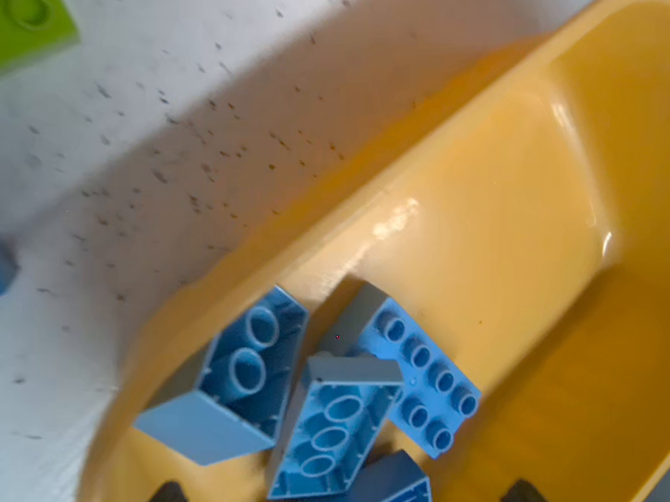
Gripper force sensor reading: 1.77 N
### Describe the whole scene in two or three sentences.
A yellow-orange plastic container holds several blue toy building bricks, lying at different angles near one end. Outside it, a green brick and a bit of something blue are partly visible at the edges of the photo. The container rests on a pale surface with dark specks.

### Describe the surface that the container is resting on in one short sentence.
It is a pale, whitish surface with dark specks.

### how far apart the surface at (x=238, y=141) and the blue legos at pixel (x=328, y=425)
Approximately 10cm.

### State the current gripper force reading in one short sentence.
The gripper force reading is 1.77 N.

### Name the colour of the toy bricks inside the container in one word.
Blue

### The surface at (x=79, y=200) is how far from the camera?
About 16cm from the camera.

